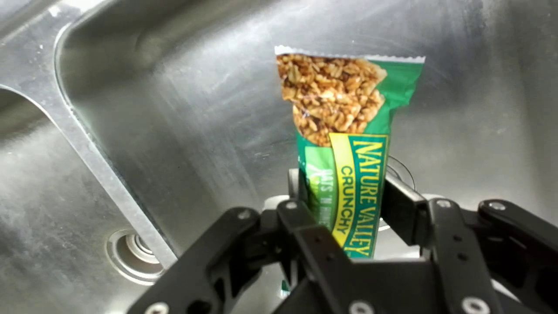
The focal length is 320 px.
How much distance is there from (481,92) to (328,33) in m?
0.165

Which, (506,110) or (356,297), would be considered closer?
(356,297)

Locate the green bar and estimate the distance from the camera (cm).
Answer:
[344,144], 13.7 cm

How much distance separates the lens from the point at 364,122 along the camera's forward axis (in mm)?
134

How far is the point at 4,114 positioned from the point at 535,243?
1.738 ft

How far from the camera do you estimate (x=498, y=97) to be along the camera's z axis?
0.320 m

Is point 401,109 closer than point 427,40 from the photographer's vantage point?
No

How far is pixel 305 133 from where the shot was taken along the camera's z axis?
0.138 meters

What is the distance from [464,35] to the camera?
300mm

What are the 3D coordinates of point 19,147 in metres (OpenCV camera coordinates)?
(-0.370, -0.008, 0.448)

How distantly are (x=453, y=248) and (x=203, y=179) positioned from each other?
0.340 meters

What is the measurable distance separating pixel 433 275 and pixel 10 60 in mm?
320

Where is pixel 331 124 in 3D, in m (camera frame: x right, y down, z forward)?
(0.021, -0.012, 0.135)

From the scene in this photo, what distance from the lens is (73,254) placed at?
0.535 meters

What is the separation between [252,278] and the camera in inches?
4.79

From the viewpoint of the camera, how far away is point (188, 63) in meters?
0.355

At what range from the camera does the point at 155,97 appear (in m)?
0.357

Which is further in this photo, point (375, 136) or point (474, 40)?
point (474, 40)
